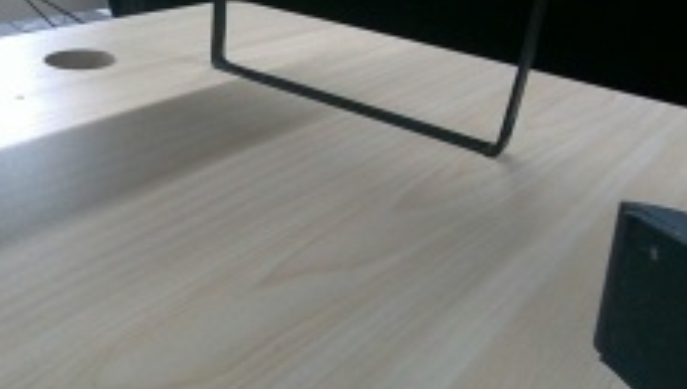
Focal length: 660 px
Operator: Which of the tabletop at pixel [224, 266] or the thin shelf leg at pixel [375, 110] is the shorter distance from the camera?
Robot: Pretty sure it's the tabletop.
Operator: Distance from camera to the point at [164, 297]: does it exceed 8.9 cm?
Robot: Yes
